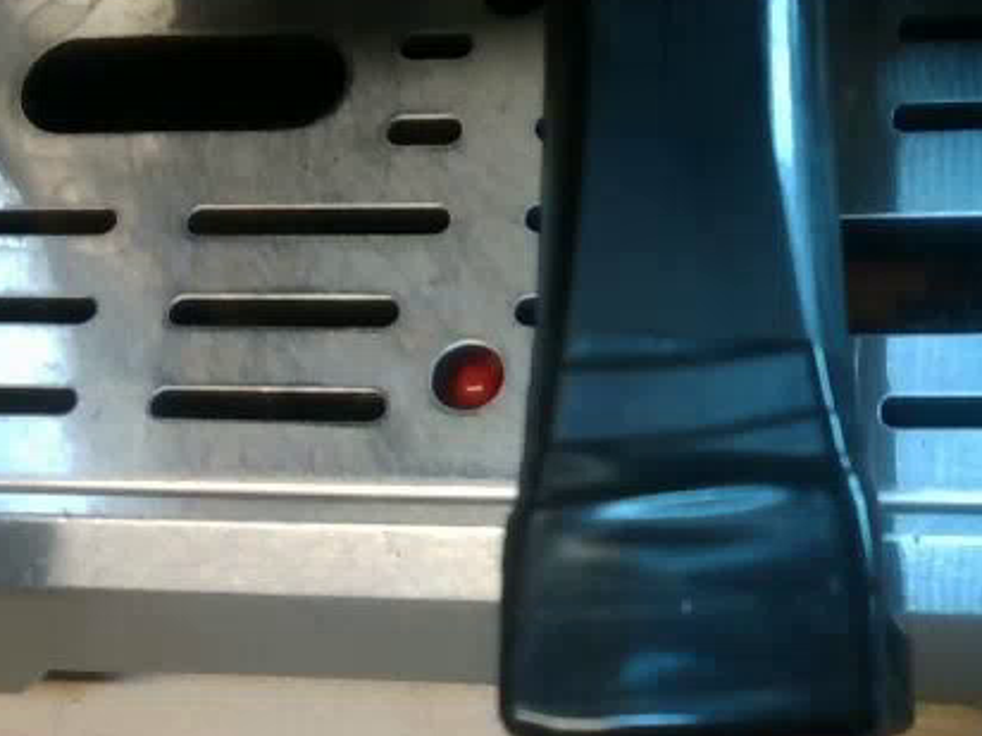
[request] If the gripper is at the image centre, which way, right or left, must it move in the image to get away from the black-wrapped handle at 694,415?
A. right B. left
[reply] B. left
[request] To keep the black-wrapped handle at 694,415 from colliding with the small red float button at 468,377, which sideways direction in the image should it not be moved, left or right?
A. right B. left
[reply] B. left
